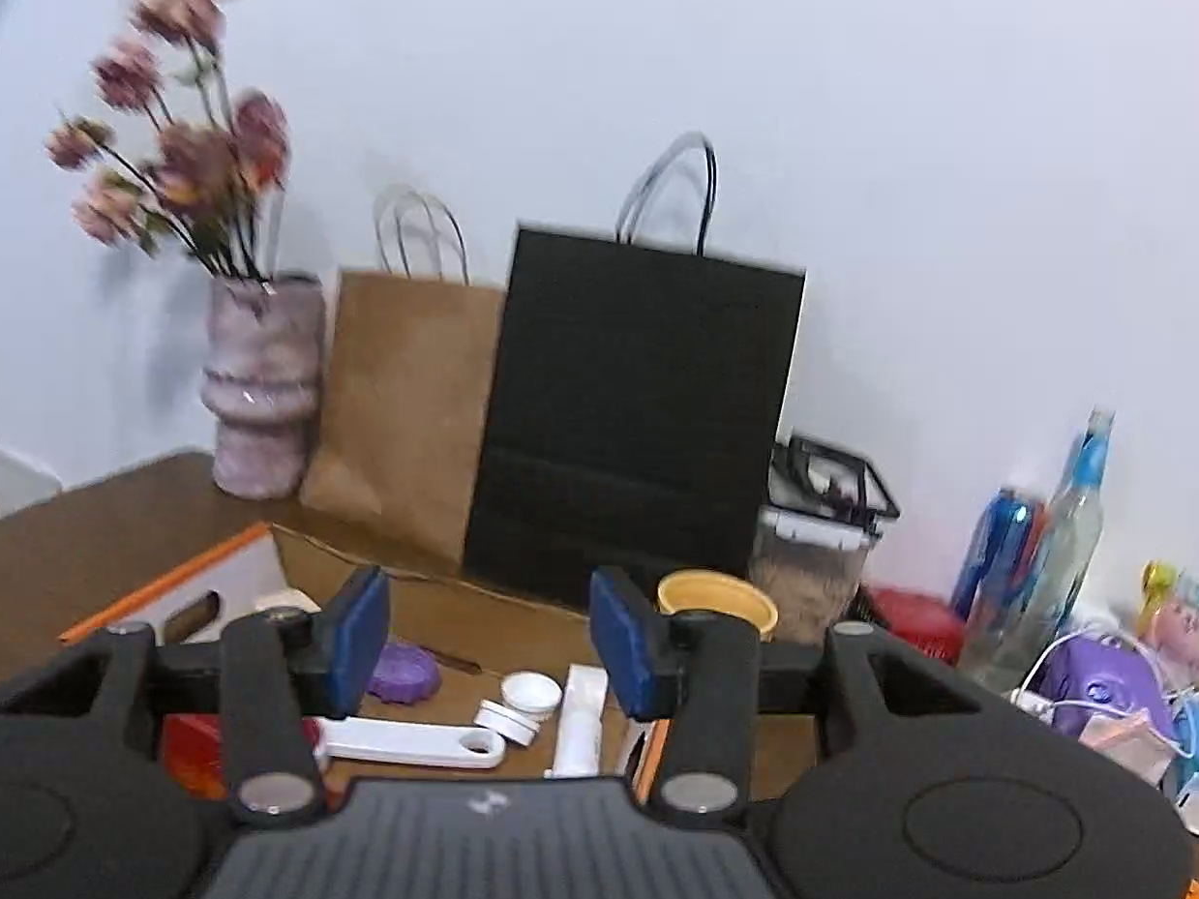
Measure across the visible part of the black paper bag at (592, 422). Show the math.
Physical span ≈ 25.1 cm
Opposite edges: (487, 405), (770, 451)
Apparent span = √((770 − 487)² + (451 − 405)²) = 287 px
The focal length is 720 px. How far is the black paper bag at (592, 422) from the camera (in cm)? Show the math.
Distance from the camera = focal length × physical span / apparent span = 720 × 25.1 / 287 = 63.0 cm
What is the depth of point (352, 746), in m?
0.387
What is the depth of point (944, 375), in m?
0.598
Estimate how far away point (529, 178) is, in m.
0.704
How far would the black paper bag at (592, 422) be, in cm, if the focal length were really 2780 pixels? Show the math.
Distance from the camera = focal length × physical span / apparent span = 2780 × 25.1 / 287 = 243.1 cm
